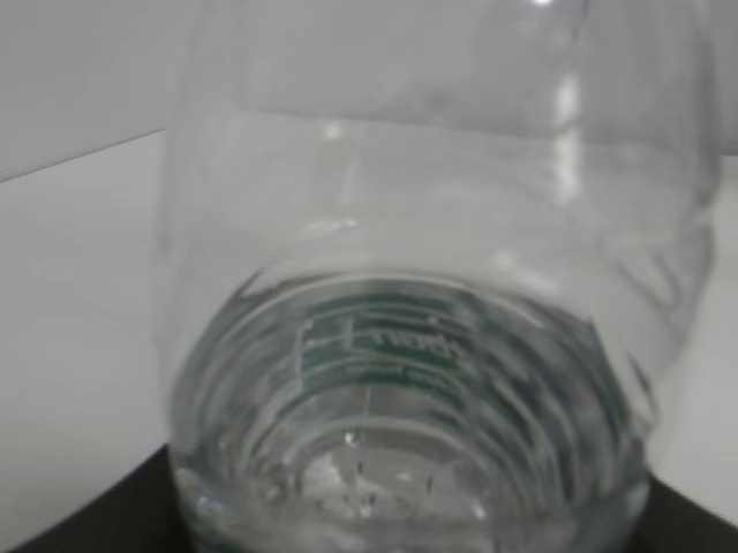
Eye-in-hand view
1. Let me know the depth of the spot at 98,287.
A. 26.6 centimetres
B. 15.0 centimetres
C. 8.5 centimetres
A
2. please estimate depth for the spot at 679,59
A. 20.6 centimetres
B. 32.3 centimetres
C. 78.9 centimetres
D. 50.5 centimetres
D
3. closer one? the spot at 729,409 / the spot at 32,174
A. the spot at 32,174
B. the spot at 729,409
B
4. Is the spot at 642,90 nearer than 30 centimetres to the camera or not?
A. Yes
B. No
B
